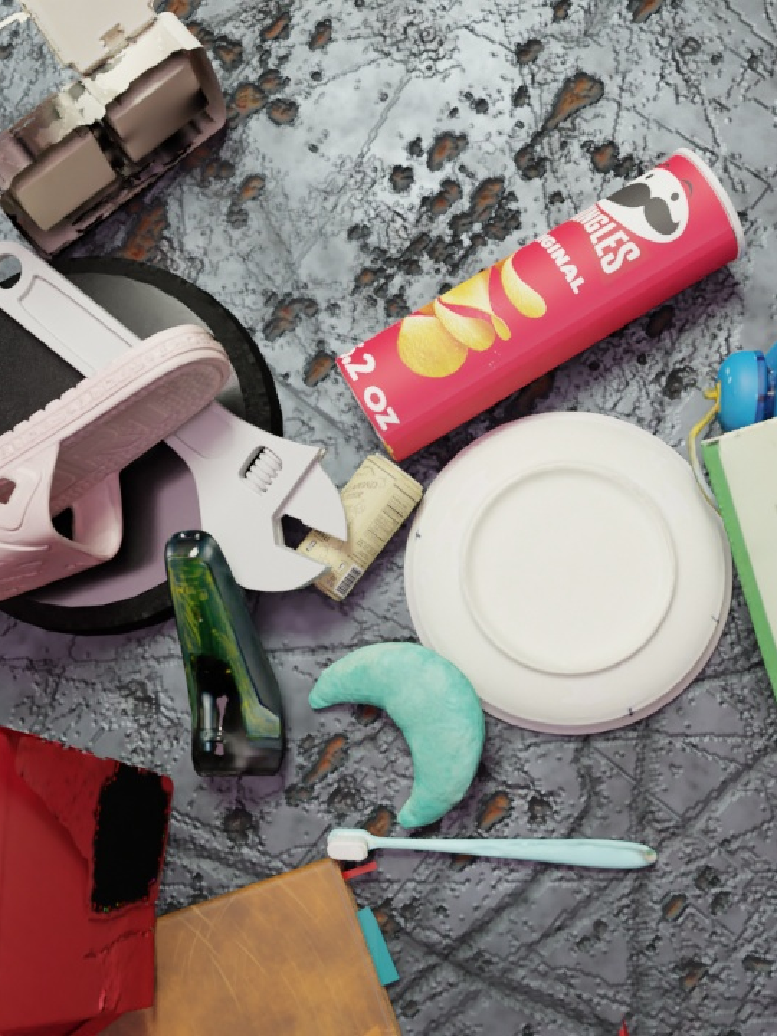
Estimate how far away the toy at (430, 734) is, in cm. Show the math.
Edge pixels: (345, 655), (457, 804)
Real span across the line of sight ≈ 10.4 cm
Apparent span = sqrt((457 - 345)^2 + (804 - 655)^2) = 186 px
Focal length ≈ 1320 px
Depth = focal length * real span / apparent span = 1320 * 10.4 / 186 = 73.8 cm
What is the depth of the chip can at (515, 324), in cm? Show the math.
Edge pixels: (363, 412), (726, 190)
Real span across the line of sight ≈ 23.4 cm
Apparent span = sqrt((726 - 363)^2 + (412 - 190)^2) = 426 px
Depth = focal length * real span / apparent span = 1320 * 23.4 / 426 = 72.5 cm
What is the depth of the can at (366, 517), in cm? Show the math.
Edge pixels: (403, 471), (314, 586)
Real span across the line of sight ≈ 8.2 cm
Apparent span = sqrt((403 - 314)^2 + (586 - 471)^2) = 145 px
Depth = focal length * real span / apparent span = 1320 * 8.2 / 145 = 74.6 cm
